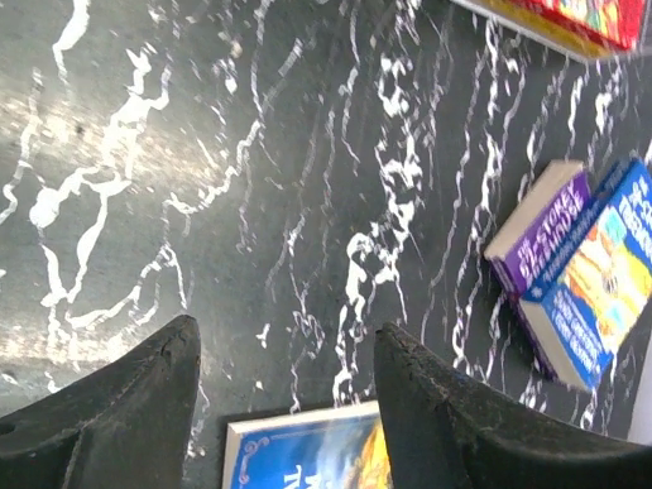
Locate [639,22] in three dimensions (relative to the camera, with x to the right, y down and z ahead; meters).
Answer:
(0.282, -0.200, 0.511)

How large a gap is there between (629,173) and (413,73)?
268 mm

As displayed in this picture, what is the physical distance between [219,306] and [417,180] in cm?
19.2

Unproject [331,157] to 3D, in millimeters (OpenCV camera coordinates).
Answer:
(3, -61, 387)

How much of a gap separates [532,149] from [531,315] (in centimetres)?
15.6

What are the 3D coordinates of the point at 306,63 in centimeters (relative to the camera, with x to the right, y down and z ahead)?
(-1.3, -12.0, 36.6)

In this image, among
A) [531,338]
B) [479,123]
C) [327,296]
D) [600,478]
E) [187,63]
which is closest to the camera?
[600,478]

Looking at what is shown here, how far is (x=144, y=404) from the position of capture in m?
0.091

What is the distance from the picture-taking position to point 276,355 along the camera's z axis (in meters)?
0.376

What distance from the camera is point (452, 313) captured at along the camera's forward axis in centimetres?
48.5

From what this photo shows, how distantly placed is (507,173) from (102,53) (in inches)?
14.30

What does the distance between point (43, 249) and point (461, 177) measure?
33.3cm

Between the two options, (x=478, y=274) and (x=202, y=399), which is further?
(x=478, y=274)

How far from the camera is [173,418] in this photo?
0.113 m

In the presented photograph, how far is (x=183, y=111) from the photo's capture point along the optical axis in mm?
318

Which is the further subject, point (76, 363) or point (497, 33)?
point (497, 33)

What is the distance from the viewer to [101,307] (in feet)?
0.983

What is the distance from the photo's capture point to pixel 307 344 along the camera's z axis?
0.392 metres

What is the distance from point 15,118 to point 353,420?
11.76 inches

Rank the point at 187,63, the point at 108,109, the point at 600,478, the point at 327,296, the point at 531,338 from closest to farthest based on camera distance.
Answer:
the point at 600,478
the point at 108,109
the point at 187,63
the point at 327,296
the point at 531,338

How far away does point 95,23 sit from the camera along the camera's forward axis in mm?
283

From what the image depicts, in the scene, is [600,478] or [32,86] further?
[32,86]

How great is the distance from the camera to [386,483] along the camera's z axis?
444mm
